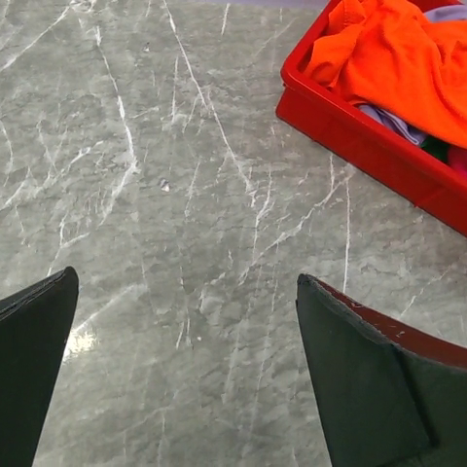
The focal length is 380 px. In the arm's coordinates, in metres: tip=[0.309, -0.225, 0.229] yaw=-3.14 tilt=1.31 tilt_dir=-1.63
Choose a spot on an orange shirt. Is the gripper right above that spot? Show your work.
Orange shirt: pixel (421, 68)
Where the gripper would land: (140, 351)
Offset right in the image ≈ 0.273 m
Offset up in the image ≈ 0.297 m
Image right, in the arm's axes = (cos(yaw), sin(yaw)) = (cos(-3.14), sin(-3.14)) = (-1.000, -0.002)
Image up, in the arm's axes = (-sin(yaw), cos(yaw)) = (0.002, -1.000)
Move = offset right × image right + offset up × image up = 0.273 × (-1.000, -0.002) + 0.297 × (0.002, -1.000) = (-0.272, -0.298) m
Goal = tip + move = (0.309, -0.225) + (-0.272, -0.298) = (0.037, -0.523) m
Distance to move = √((-0.272)² + (-0.298)²) = 0.403 m
Lined up (within 0.02 m)? 0.403 ≥ 0.02, so no
